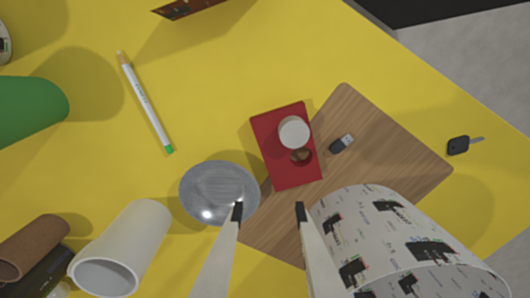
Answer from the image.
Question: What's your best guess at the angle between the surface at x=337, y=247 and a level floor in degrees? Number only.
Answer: 87

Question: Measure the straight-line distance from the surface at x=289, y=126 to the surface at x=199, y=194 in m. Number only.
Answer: 0.16

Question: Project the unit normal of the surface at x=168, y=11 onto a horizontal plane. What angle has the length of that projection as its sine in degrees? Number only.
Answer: 90

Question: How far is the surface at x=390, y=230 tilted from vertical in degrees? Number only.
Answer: 3

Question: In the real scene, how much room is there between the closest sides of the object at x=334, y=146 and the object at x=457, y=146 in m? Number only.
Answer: 0.13

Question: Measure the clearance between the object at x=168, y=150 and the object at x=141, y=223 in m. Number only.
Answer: 0.08

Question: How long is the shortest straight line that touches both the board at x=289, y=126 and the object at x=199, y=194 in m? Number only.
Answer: 0.02

